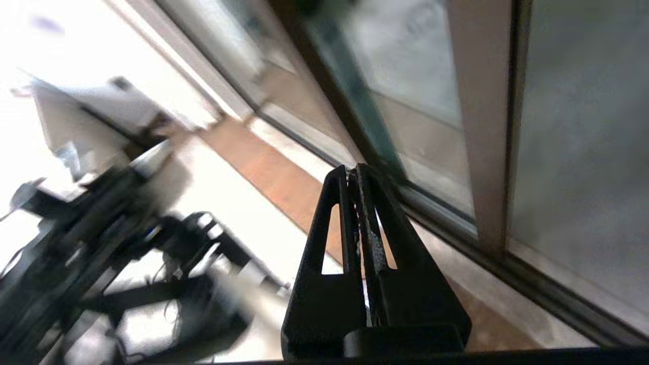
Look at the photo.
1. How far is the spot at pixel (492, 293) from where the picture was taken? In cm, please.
108.8
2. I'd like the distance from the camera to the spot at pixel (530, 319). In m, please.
1.003
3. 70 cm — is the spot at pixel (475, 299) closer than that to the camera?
no
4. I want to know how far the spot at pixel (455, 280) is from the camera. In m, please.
1.153
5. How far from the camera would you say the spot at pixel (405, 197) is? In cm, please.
120.8
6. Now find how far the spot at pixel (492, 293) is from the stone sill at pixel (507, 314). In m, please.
0.077
